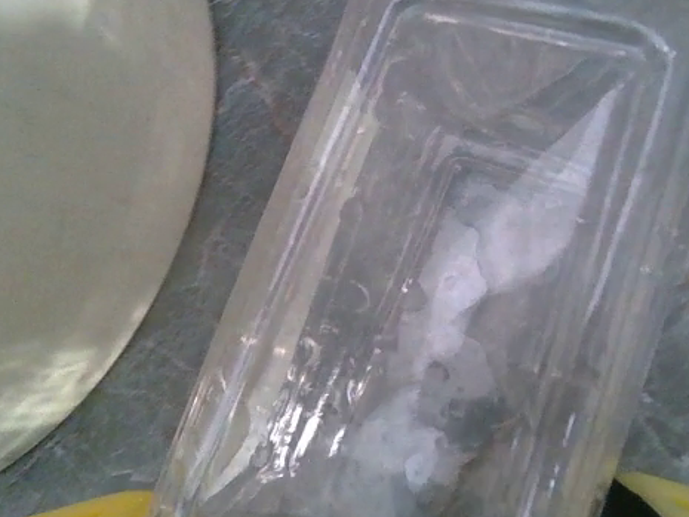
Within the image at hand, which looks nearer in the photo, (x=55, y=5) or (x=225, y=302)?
(x=55, y=5)

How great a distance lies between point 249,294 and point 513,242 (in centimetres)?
6.2

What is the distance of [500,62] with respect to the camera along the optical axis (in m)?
0.136

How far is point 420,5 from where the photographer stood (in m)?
0.146

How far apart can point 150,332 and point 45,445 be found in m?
0.040

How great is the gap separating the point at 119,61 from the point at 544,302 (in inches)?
3.84

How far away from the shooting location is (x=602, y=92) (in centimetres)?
12.6

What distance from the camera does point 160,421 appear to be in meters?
0.141

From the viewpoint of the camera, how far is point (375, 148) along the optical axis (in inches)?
5.47

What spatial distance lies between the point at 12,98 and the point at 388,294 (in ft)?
0.256

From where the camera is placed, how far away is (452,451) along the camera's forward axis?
0.381 feet

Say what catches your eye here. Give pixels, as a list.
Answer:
- clear plastic bottle (454, 304)

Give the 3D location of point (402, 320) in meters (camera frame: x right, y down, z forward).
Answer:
(0.013, 0.014, 0.126)

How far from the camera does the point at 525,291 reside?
0.120m

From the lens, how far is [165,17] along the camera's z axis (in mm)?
137

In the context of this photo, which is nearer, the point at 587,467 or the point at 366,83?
the point at 587,467

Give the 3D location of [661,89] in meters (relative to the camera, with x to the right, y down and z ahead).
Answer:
(0.068, -0.036, 0.123)

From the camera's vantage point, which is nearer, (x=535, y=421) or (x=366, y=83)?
(x=535, y=421)
